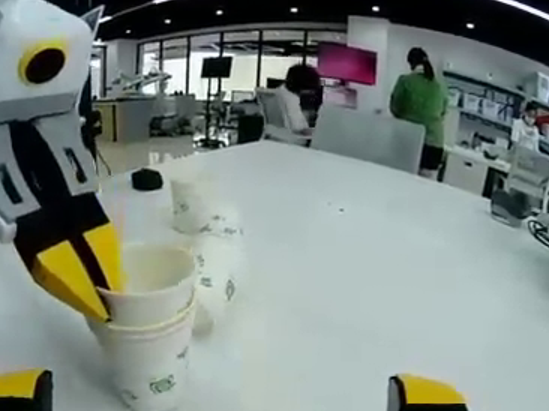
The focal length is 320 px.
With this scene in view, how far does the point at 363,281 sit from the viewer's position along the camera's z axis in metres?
0.335

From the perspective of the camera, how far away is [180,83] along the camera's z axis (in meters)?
4.936

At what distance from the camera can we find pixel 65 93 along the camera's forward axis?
0.472ft

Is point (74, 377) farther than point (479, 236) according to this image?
No

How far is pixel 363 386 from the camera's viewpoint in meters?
0.211

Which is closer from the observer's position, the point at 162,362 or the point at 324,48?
the point at 162,362

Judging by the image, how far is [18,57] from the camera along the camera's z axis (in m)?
0.103

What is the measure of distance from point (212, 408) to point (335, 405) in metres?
0.088

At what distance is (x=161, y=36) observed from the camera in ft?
15.452

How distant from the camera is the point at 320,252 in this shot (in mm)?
380

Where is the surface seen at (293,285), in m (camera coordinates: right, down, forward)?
(0.021, 0.082, 0.318)

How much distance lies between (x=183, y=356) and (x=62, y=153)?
0.144 metres

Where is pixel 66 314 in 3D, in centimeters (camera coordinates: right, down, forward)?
(-18.4, 9.9, 22.9)

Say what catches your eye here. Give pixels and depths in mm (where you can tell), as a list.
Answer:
- white table (383, 288): 327 mm
- cup (152, 287)

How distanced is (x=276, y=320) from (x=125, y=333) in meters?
0.154

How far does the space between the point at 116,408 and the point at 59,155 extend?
0.172 meters

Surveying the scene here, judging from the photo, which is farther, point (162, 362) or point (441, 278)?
point (441, 278)

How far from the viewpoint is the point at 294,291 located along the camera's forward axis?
0.309 m
